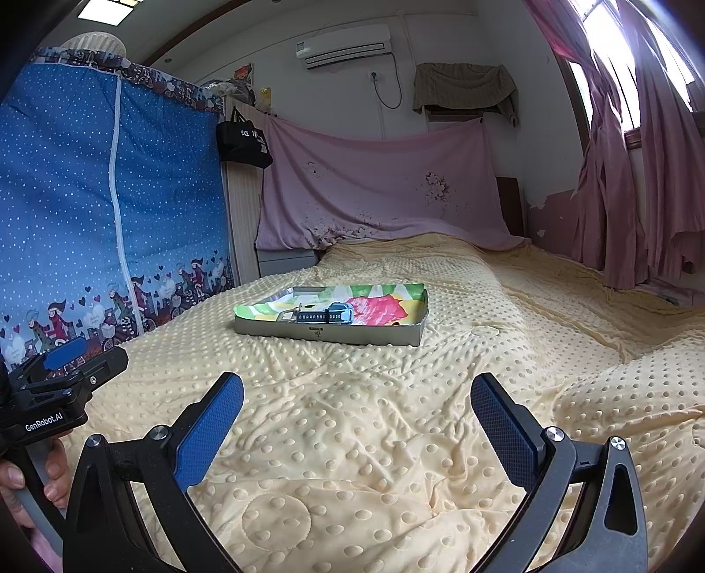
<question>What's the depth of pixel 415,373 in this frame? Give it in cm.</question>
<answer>approximately 31.6 centimetres</answer>
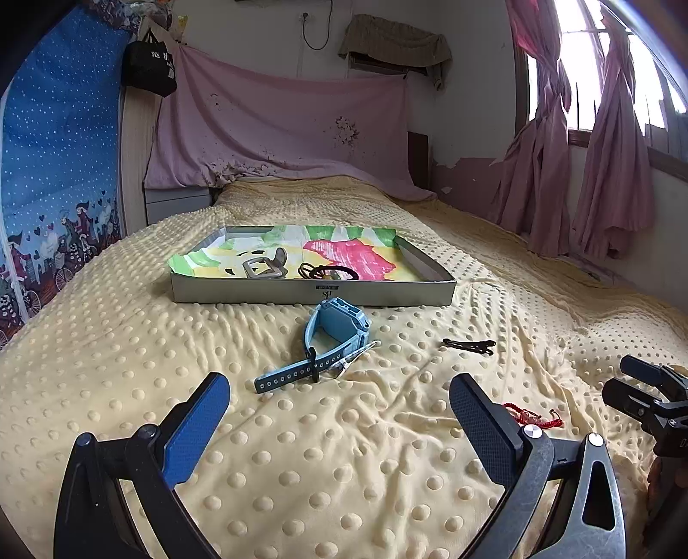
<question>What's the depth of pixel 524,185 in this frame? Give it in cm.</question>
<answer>approximately 86.6 centimetres</answer>
